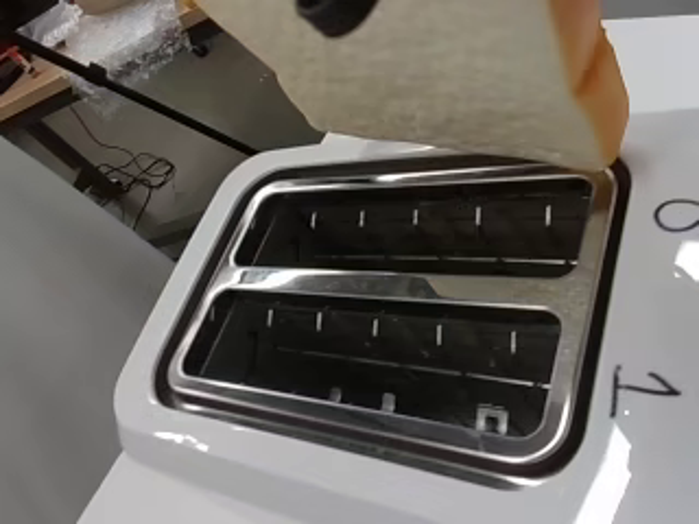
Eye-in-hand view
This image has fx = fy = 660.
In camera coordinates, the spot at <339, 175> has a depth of 26.5 cm.
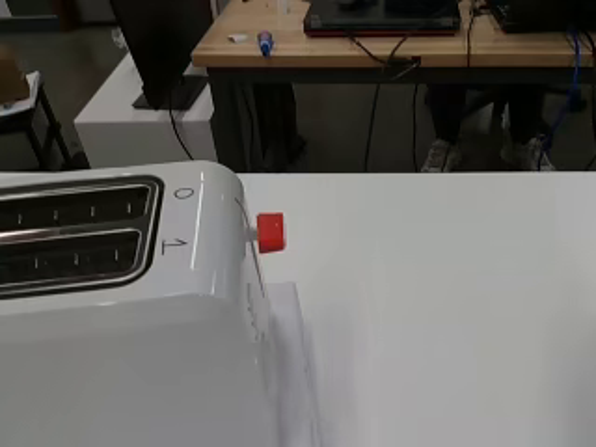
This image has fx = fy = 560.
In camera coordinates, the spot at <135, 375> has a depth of 34.1 cm.
